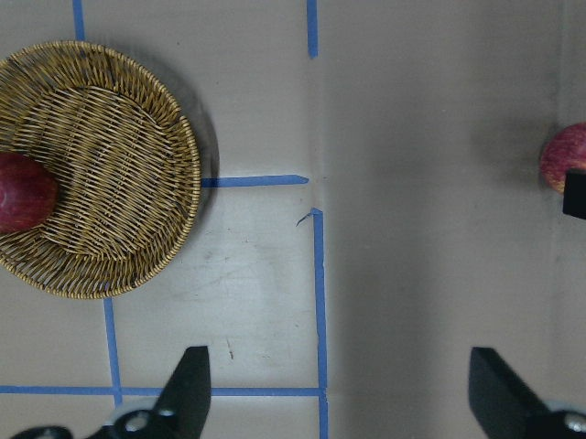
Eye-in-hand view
Operator: Q: distance between the surface at x=252, y=121 and the surface at x=142, y=315 (centimeters)? Reply in plain English.
Robot: Looks like 24.3 centimeters.
Operator: What's the camera's distance to the surface at x=253, y=405 (centimeters)? Reply in plain English.
Robot: Estimated at 47.6 centimeters.
Operator: How much distance separates the camera from the surface at x=306, y=136 (centimeters)? Reply in plain English.
Robot: Depth: 42.7 centimeters.
Operator: Roughly how far is the surface at x=135, y=379 from the surface at x=7, y=109 in the actual scene (centimeters)? Reply in plain English.
Robot: About 31.4 centimeters apart.
Operator: distance from camera to the surface at x=135, y=379 (centimeters)? Reply in plain English.
Robot: Close to 48.0 centimeters.
Operator: What's the distance to the surface at x=142, y=315 from the camera position (centimeters)? Reply in plain English.
Robot: Close to 46.8 centimeters.
